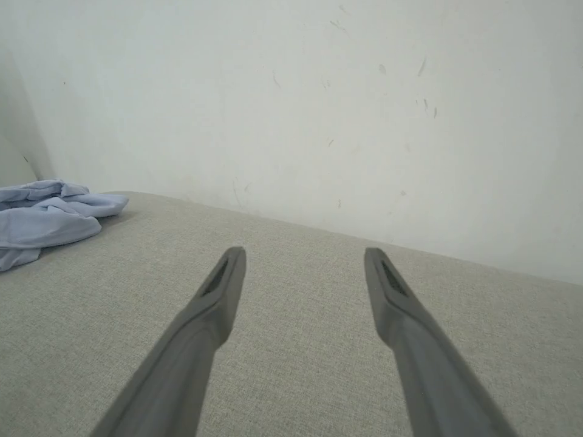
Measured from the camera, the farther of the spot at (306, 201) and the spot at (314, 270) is the spot at (306, 201).
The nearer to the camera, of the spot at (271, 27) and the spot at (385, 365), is the spot at (385, 365).
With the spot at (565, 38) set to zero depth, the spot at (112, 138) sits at 47.3 cm.
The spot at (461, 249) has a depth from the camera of 56.1 cm.
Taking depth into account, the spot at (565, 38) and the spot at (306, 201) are 49.4 cm apart.
